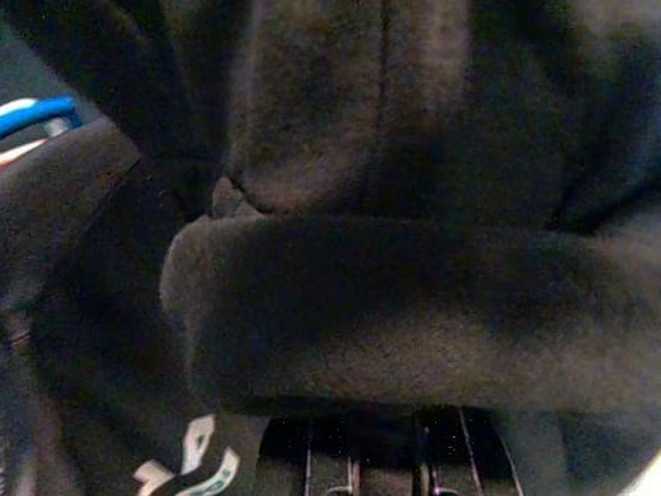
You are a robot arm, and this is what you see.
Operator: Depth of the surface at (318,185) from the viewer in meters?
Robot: Estimated at 0.071 metres.
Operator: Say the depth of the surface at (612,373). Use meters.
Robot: I'd say 0.060 metres.
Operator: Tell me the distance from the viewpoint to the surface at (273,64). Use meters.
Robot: Looks like 0.068 metres.
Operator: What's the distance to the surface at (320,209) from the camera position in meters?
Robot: Estimated at 0.071 metres.
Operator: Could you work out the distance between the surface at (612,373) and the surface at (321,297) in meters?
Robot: approx 0.035 metres
